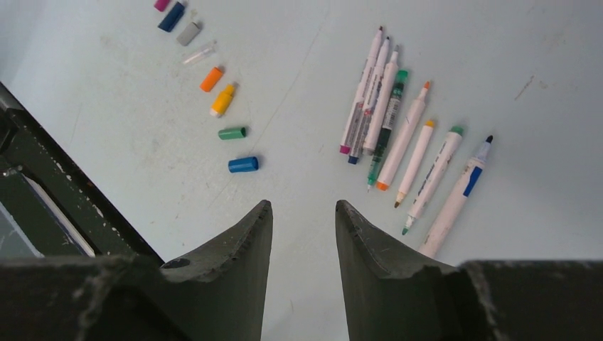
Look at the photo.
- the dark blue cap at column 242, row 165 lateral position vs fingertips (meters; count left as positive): 0.07
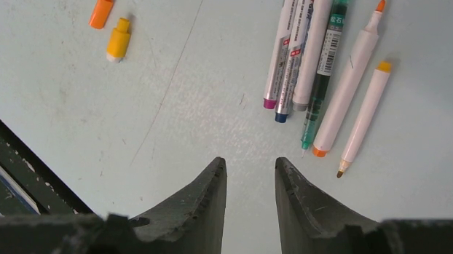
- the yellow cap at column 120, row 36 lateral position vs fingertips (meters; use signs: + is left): 0.12
